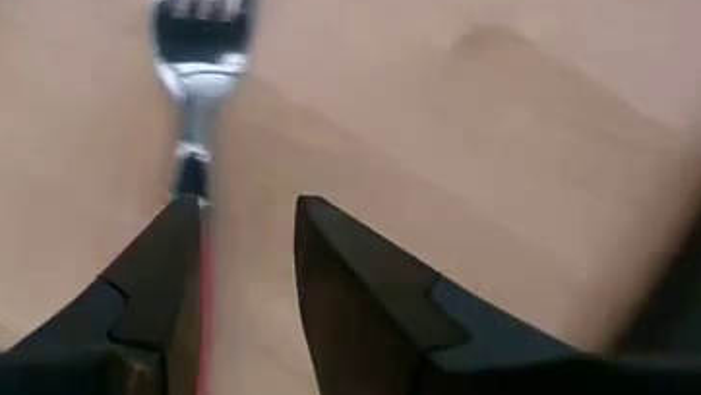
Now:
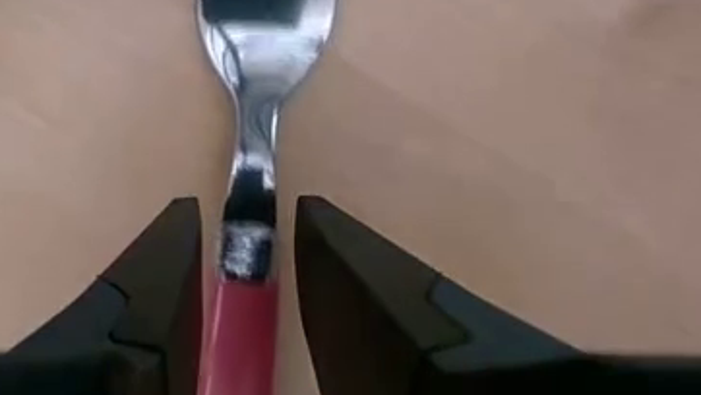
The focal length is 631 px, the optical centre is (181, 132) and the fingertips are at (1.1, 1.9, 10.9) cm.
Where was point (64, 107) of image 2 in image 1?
[50, 114]
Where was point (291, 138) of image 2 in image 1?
[219, 134]
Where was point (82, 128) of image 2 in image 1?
[65, 130]
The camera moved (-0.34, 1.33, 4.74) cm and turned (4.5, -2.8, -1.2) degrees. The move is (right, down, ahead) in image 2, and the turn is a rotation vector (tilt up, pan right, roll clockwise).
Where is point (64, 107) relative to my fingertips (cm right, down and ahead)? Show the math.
Same point in image 1: (50, 114)
Lens distortion: small
With the camera's turn undone = (50, 114) rotated by (-4.5, 2.8, 1.2) degrees = (82, 161)
Parallax in y = 161 - 107 = 54 px
Pixels from centre = 161 - 132 = 29 px
Depth = (focal length × move down - pixels from centre × move ahead) / parallax = (631 × 1.33 - 29 × 4.74) / 54 = (839.23 - 137.46) / 54 = 701.77 / 54 = 13.0 cm
Right of the camera = (x - centre x) × depth / focal length = (64 - 181) × 13.0 / 631 = -2.4 cm
Down from the camera = (y - centre y) × depth / focal length = (107 - 132) × 13.0 / 631 = -0.5 cm
From the fingertips = (right, down, depth) - fingertips = (-2.4, -0.5, 13.0) - (1.1, 1.9, 10.9) = (-3.5, -2.4, 2.1) cm
Between the fingers? no
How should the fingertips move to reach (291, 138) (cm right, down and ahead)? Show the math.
Same point in image 1: (219, 134)
Lens distortion: small
With the camera's turn undone = (219, 134) rotated by (-4.5, 2.8, 1.2) degrees = (250, 185)
Parallax in y = 185 - 138 = 47 px
Pixels from centre = 185 - 132 = 53 px
Depth = (focal length × move down - pixels from centre × move ahead) / parallax = (631 × 1.33 - 53 × 4.74) / 47 = (839.23 - 251.22) / 47 = 588.01 / 47 = 12.5 cm
Right of the camera = (x - centre x) × depth / focal length = (291 - 181) × 12.5 / 631 = 2.2 cm
Down from the camera = (y - centre y) × depth / focal length = (138 - 132) × 12.5 / 631 = 0.1 cm
From the fingertips = (right, down, depth) - fingertips = (2.2, 0.1, 12.5) - (1.1, 1.9, 10.9) = (1.1, -1.8, 1.6) cm
Between the fingers? no
